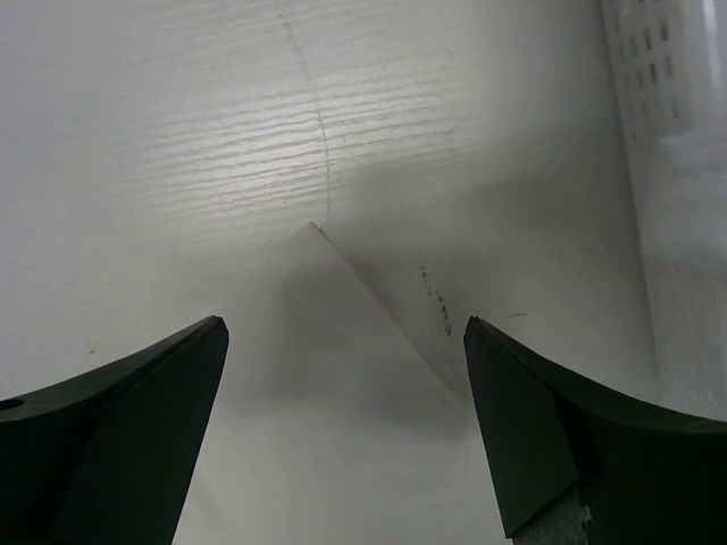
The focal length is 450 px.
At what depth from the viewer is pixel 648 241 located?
0.18m

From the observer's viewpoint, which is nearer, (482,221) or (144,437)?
(144,437)

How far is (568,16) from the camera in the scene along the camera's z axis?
17.6 centimetres

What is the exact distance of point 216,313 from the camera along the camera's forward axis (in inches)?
7.94

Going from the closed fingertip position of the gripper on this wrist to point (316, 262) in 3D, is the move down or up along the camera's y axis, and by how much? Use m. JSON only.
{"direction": "up", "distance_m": 0.024}

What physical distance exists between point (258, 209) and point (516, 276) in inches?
4.66

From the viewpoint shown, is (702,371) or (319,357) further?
(319,357)

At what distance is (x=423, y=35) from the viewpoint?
0.18 metres

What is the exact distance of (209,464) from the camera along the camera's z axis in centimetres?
22.0

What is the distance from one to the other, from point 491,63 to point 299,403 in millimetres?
172

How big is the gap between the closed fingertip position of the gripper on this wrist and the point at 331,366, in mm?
65

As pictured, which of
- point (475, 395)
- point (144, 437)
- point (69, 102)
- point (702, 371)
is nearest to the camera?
point (144, 437)

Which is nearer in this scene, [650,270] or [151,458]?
[151,458]

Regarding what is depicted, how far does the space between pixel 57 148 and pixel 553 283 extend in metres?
0.22

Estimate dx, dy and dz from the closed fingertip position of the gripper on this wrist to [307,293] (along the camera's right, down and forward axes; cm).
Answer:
(-1.9, -1.0, 5.2)

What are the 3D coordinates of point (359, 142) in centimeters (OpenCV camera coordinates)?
(-0.2, -5.8, 18.7)

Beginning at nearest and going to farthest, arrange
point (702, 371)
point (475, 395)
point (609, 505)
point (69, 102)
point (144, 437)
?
point (609, 505) → point (144, 437) → point (475, 395) → point (702, 371) → point (69, 102)

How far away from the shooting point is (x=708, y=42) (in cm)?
11.4

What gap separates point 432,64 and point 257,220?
9.8 centimetres

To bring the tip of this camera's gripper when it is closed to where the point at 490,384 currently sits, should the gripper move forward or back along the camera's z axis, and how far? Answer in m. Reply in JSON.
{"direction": "back", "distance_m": 0.027}

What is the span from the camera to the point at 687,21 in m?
0.12

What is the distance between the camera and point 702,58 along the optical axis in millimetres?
116

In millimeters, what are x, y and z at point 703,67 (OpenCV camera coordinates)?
(90, -56, 117)

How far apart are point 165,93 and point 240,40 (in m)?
0.04

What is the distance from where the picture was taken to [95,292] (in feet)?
0.66

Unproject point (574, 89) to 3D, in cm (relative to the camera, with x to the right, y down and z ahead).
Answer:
(8.7, -7.9, 18.2)
